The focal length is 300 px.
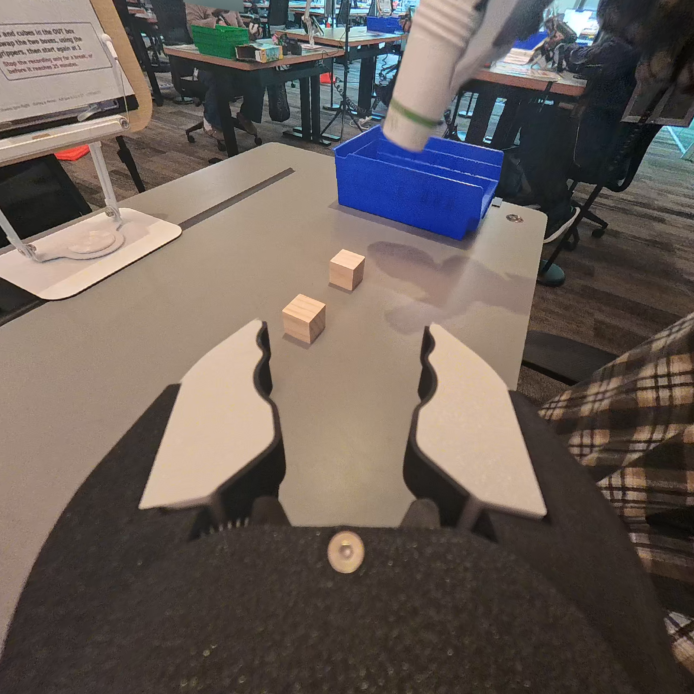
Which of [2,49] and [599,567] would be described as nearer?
[599,567]

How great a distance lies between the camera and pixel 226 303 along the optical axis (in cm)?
41.8

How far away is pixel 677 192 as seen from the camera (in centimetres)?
278.5

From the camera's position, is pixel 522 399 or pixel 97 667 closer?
pixel 97 667

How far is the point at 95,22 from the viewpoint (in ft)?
1.212

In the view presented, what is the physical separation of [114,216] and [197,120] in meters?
3.858

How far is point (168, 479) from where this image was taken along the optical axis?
64mm

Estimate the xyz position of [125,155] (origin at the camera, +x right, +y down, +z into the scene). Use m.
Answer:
(-0.868, -0.753, 1.185)

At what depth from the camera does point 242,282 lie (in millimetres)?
448

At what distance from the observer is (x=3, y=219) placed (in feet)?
1.265

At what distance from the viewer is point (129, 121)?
1.406 ft

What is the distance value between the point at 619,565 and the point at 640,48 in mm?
514

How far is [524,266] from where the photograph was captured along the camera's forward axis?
0.522 metres

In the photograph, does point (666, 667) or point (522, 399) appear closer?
point (666, 667)

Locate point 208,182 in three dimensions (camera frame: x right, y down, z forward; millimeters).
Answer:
(-306, -364, 665)

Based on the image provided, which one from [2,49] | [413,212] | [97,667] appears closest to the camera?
[97,667]

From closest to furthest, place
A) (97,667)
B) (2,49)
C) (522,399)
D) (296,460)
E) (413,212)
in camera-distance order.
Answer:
1. (97,667)
2. (522,399)
3. (296,460)
4. (2,49)
5. (413,212)

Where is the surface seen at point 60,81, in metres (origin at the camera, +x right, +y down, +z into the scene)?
(-0.335, -0.311, 0.353)

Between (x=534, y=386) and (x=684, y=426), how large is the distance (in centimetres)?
114.0

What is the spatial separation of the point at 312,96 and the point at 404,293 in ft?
11.331

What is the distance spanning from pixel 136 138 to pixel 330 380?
3823mm

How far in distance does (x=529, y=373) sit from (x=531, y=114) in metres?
1.439

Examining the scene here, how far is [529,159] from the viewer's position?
179.3 centimetres
